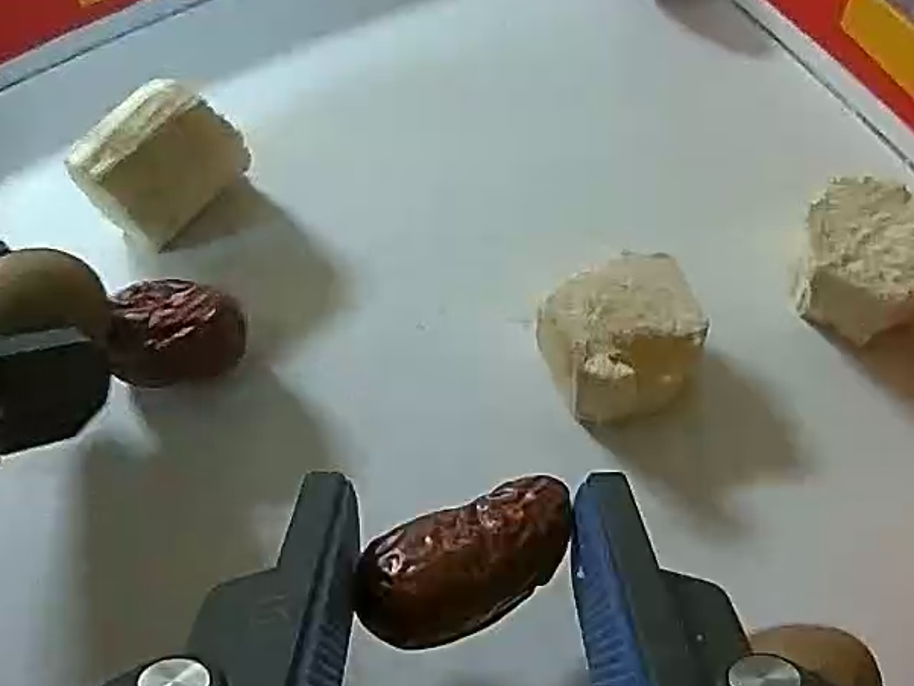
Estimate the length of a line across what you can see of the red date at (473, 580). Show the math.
Real span ≈ 1.6 cm
Edges: (445, 509), (492, 626)
Apparent span = √((492 − 445)² + (626 − 509)²) = 126 px
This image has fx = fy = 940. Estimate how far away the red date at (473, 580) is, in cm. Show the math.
Depth = focal length × real span ÷ apparent span = 940 × 1.6 ÷ 126 = 11.9 cm
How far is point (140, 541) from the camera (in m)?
0.145
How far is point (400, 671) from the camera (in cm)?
12.9
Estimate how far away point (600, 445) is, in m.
0.147
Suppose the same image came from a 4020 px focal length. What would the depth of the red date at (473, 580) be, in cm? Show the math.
Depth = focal length × real span ÷ apparent span = 4020 × 1.6 ÷ 126 = 51.0 cm
